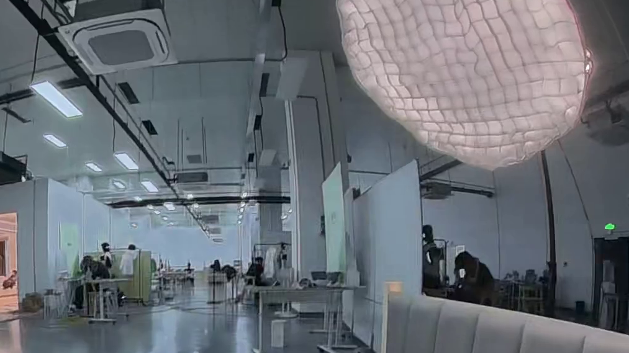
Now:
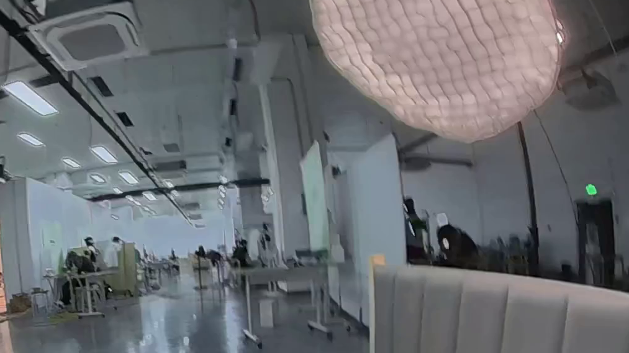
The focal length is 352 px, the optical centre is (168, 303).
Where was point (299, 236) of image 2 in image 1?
[316, 257]
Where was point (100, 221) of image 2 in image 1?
[119, 228]
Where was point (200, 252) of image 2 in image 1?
[215, 266]
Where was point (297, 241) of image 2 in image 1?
[313, 262]
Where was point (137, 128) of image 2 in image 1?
[161, 137]
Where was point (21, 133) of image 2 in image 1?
[45, 133]
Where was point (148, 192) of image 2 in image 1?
[168, 202]
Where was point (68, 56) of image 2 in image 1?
[96, 59]
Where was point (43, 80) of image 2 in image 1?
[70, 82]
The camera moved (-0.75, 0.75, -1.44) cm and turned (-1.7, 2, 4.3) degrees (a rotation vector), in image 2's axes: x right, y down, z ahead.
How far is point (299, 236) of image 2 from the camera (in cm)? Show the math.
In image 1: (316, 257)
Lens distortion: too large to triangulate
Estimated depth ≈ 566.6 cm
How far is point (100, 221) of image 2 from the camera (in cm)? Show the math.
In image 1: (119, 228)
Lens distortion: small
Corrected for the turn = (119, 228) rotated by (1.7, -2, -4.3) degrees = (100, 221)
Parallax in x = 100 − 100 = 0 px, too small to triangulate
Estimated depth ≈ 762.6 cm
